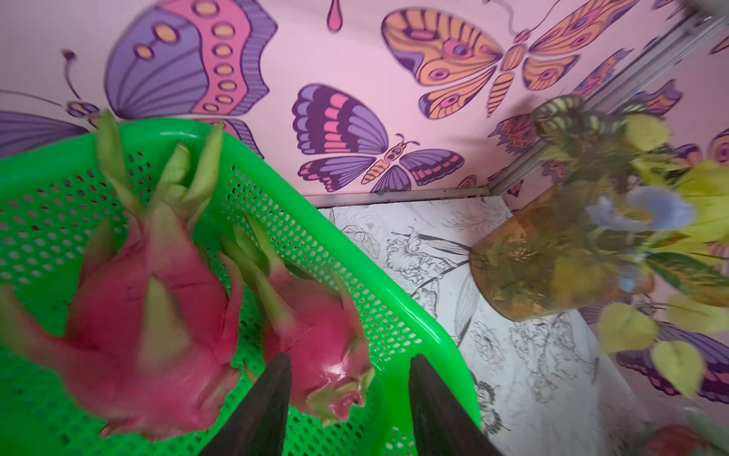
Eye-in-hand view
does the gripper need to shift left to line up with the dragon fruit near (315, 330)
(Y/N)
Y
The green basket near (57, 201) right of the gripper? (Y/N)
N
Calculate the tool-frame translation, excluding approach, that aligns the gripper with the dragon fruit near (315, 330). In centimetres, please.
left: 2.8, down: 6.6
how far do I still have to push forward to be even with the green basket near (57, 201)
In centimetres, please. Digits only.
10.8
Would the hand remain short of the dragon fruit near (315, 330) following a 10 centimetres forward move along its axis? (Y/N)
N
